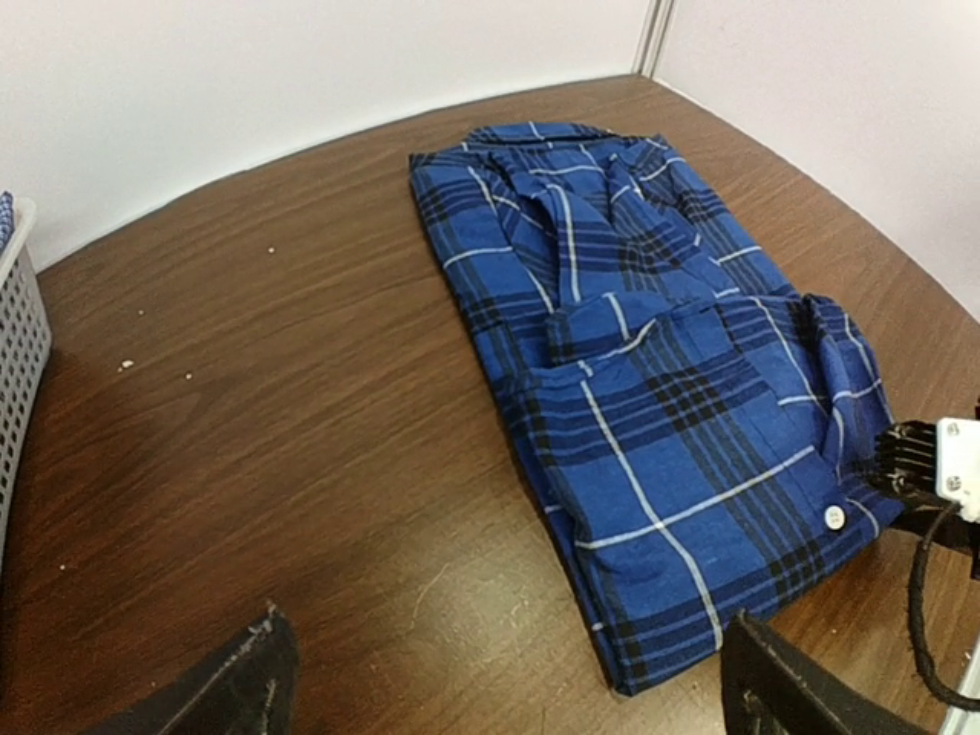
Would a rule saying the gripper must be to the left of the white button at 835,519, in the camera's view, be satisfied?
Yes
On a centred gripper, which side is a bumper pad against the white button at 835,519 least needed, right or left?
Left
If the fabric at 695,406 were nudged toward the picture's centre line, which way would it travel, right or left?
Left
